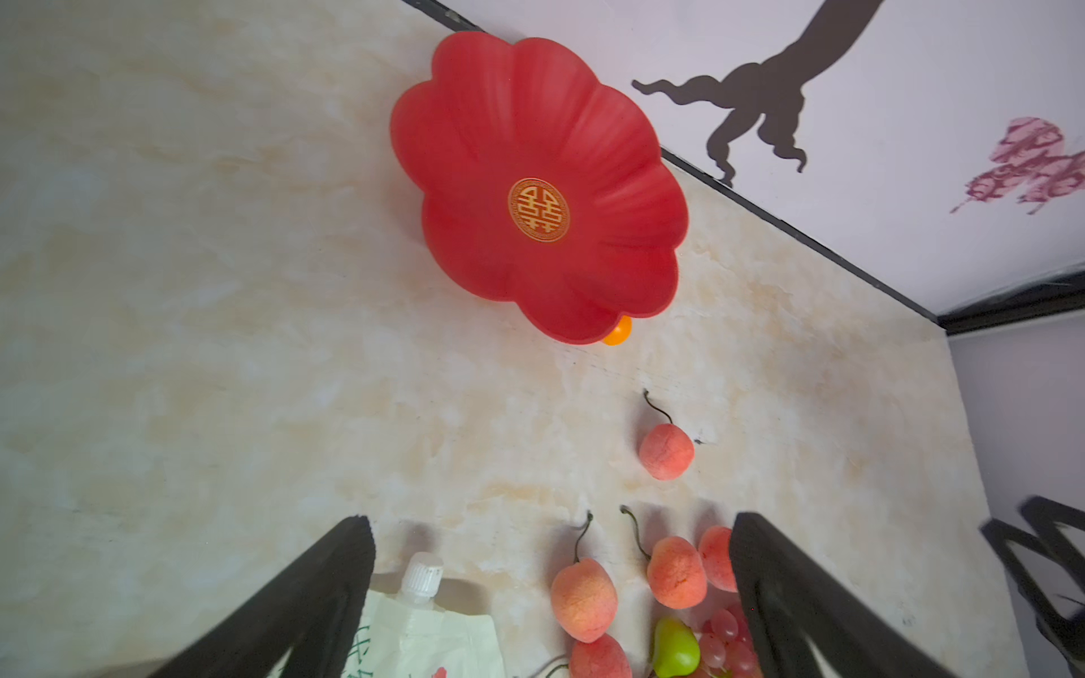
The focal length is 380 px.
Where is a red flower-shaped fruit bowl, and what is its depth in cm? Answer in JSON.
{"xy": [487, 117], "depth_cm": 32.6}
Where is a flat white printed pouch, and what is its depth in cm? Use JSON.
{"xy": [422, 634], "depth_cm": 20.9}
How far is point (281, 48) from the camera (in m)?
0.279
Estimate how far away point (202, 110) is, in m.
0.245
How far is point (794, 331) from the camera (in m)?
0.462
